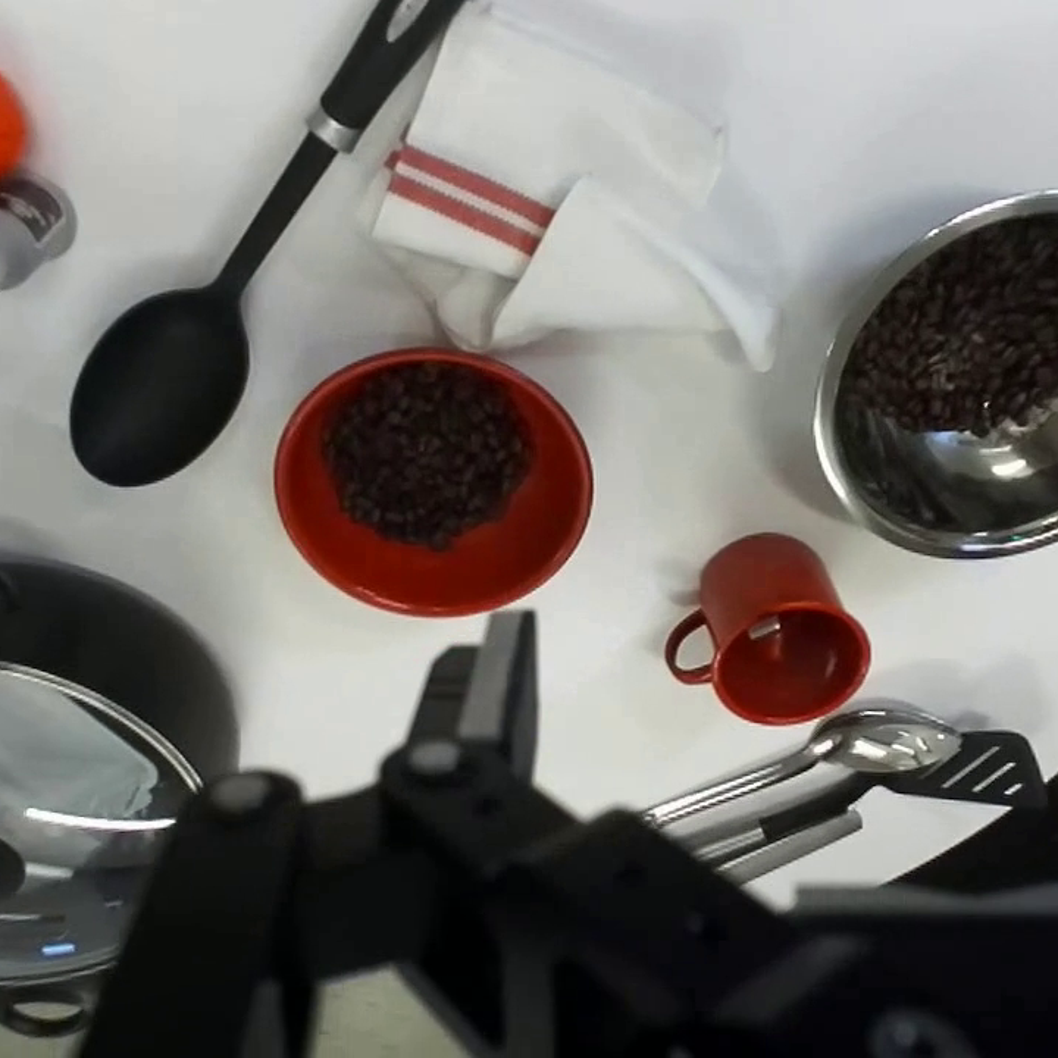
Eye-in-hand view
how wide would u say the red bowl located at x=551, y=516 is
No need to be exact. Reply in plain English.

Approximately 163 millimeters.

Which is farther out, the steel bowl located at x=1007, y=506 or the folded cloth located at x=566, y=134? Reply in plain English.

Farther: the steel bowl

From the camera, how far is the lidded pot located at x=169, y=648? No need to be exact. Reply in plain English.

Roughly 629 millimeters.

